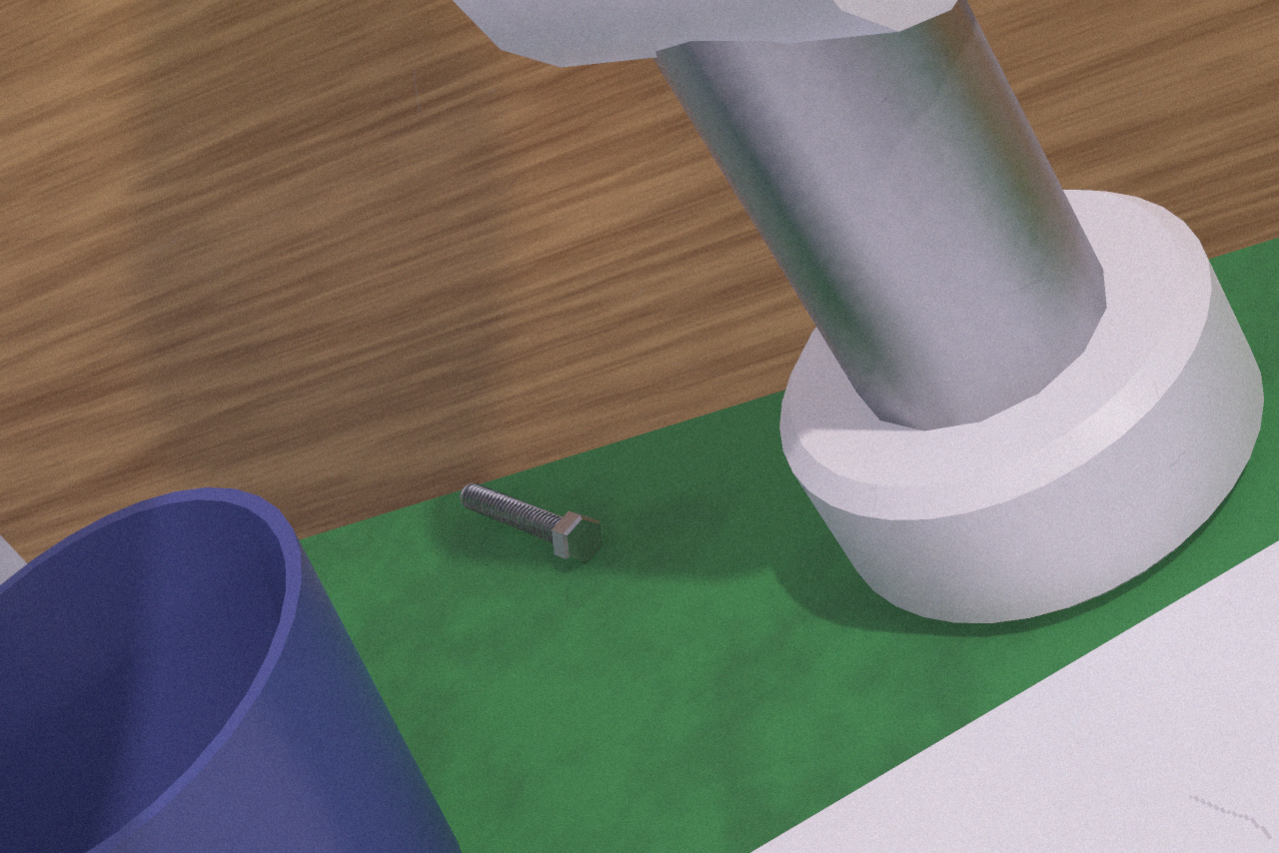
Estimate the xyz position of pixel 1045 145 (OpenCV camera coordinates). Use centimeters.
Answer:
(10.8, -7.4, 63.8)

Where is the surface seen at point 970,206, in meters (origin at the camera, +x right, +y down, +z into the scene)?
(0.053, -0.035, 0.384)

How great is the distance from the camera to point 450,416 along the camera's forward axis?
0.73m

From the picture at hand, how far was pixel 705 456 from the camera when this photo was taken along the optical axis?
49.8 cm

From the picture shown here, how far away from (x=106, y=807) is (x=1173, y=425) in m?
0.21

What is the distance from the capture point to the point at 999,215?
38.7cm

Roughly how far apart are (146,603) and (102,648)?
0.01 meters

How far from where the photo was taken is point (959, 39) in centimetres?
37.6

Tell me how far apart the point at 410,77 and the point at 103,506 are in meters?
0.21

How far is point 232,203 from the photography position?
688mm

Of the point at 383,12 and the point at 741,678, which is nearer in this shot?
the point at 741,678

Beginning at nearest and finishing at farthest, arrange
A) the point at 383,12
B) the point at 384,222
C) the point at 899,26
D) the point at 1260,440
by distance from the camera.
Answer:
the point at 899,26
the point at 1260,440
the point at 383,12
the point at 384,222

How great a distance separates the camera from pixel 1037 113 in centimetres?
63.1

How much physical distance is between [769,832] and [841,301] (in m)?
0.09

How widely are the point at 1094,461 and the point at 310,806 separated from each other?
0.14m

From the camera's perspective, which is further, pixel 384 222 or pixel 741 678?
pixel 384 222

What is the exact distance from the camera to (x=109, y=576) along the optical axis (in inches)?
17.54

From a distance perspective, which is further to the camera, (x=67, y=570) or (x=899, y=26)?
(x=67, y=570)

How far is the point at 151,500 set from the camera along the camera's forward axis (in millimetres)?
439

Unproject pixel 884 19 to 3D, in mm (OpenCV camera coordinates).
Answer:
(35, -58, 344)

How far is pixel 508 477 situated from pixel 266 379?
224 mm

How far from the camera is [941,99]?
374mm

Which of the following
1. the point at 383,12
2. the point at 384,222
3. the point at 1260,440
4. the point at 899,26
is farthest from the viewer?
the point at 384,222
